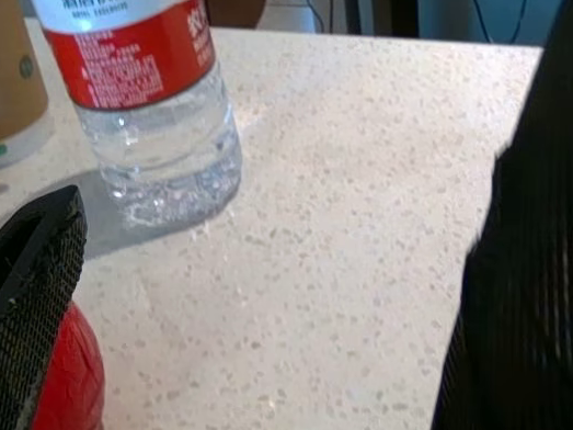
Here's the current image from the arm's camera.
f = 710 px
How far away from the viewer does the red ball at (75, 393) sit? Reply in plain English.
Its depth is about 19.8 cm.
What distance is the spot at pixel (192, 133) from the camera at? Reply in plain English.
I'd estimate 30.1 cm.
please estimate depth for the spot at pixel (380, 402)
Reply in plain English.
Looks like 23.5 cm.
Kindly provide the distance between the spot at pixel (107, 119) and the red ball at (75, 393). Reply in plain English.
Roughly 12.6 cm in a straight line.
